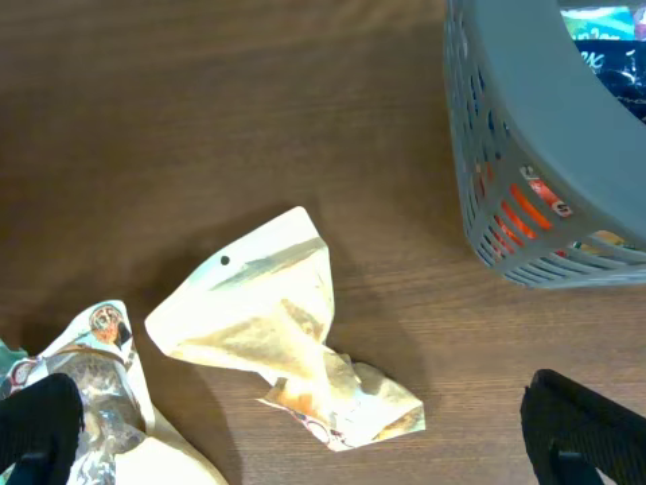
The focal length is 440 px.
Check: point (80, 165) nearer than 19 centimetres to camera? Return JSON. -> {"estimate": false}
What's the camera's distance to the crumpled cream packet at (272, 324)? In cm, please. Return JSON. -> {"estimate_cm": 32.3}
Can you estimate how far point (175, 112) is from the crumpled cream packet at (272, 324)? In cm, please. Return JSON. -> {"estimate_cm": 24.5}
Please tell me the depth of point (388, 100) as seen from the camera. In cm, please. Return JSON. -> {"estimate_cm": 40.3}
